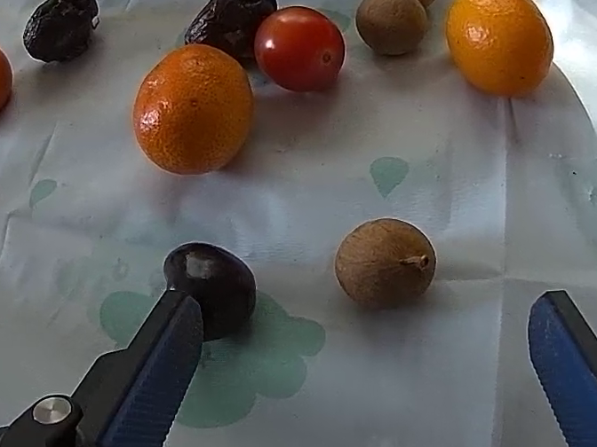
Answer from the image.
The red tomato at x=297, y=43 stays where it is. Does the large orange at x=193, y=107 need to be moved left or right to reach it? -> right
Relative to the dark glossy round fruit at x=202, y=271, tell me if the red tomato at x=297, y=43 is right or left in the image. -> right
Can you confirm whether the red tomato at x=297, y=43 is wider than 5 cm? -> No.
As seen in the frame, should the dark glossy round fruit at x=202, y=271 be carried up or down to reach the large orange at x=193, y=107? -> up
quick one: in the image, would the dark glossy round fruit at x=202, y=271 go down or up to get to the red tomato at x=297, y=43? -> up
